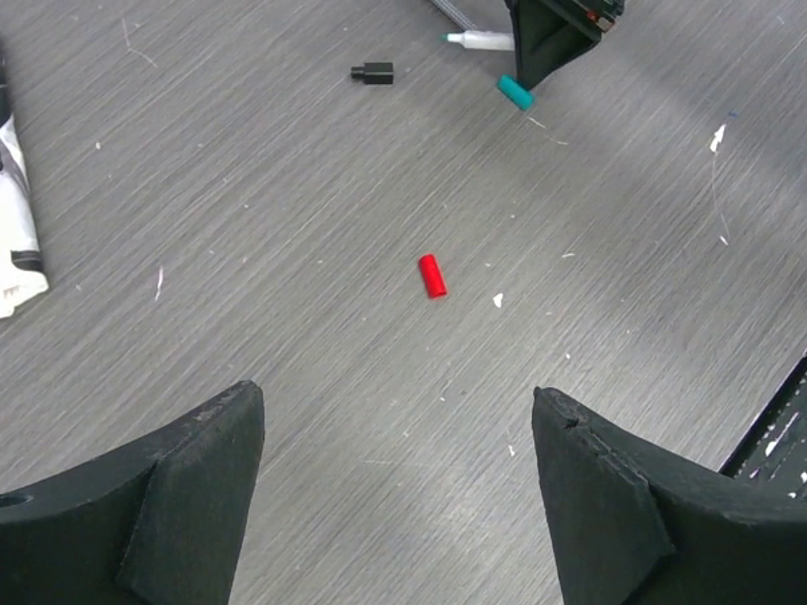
distance from camera to the teal-tipped white pen? Approx. 46.4 cm
is the teal-tipped white pen on the gripper's right side Yes
